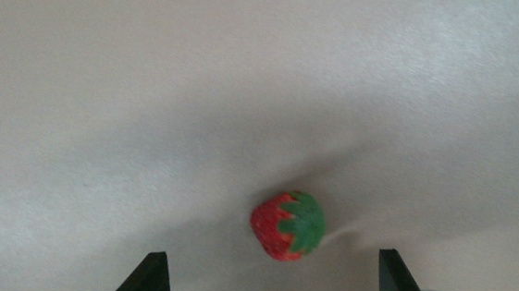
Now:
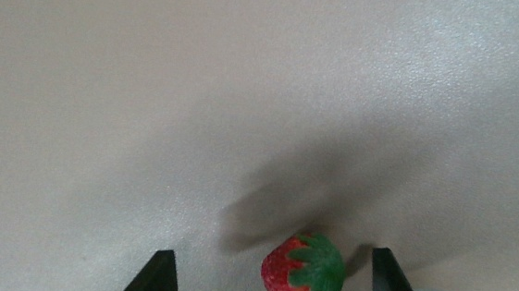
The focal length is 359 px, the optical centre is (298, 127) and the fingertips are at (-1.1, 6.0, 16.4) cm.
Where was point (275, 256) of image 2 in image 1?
[266, 207]
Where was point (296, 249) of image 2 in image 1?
[286, 203]
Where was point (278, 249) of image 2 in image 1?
[269, 201]
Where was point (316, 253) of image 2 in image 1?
[304, 208]
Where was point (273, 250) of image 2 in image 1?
[264, 201]
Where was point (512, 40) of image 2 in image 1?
[505, 53]
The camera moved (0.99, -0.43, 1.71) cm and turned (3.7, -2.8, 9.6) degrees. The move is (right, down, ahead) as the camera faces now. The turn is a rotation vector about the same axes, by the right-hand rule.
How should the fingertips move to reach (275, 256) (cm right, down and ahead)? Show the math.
Match in image 1: (266, 207)
Lens distortion: small
Corrected for the turn = (266, 207) rotated by (-3.7, 2.8, -9.6) degrees = (299, 234)
Parallax in x = 299 - 275 = 24 px
Pixels from centre = 299 - 298 = 1 px
Depth = (focal length * move right - pixels from centre * move ahead) / parallax = (359 * 0.99 - 1 * 1.71) / 24 = (355.41 - 1.71) / 24 = 353.7 / 24 = 14.7 cm
Right of the camera = (x - centre x) * depth / focal length = (275 - 298) * 14.7 / 359 = -0.9 cm
Down from the camera = (y - centre y) * depth / focal length = (256 - 127) * 14.7 / 359 = 5.3 cm
Offset = (right, down, depth) - fingertips = (-0.9, 5.3, 14.7) - (-1.1, 6.0, 16.4) = (0.2, -0.7, -1.7) cm
Between the fingers? yes
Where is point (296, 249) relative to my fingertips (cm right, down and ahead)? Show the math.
Match in image 1: (286, 203)
Lens distortion: small
Corrected for the turn = (286, 203) rotated by (-3.7, 2.8, -9.6) degrees = (318, 227)
Parallax in x = 318 - 296 = 22 px
Pixels from centre = 318 - 298 = 20 px
Depth = (focal length * move right - pixels from centre * move ahead) / parallax = (359 * 0.99 - 20 * 1.71) / 22 = (355.41 - 34.2) / 22 = 321.21 / 22 = 14.6 cm
Right of the camera = (x - centre x) * depth / focal length = (296 - 298) * 14.6 / 359 = -0.1 cm
Down from the camera = (y - centre y) * depth / focal length = (249 - 127) * 14.6 / 359 = 5.0 cm
Offset = (right, down, depth) - fingertips = (-0.1, 5.0, 14.6) - (-1.1, 6.0, 16.4) = (1.0, -1.0, -1.8) cm
Between the fingers? maybe
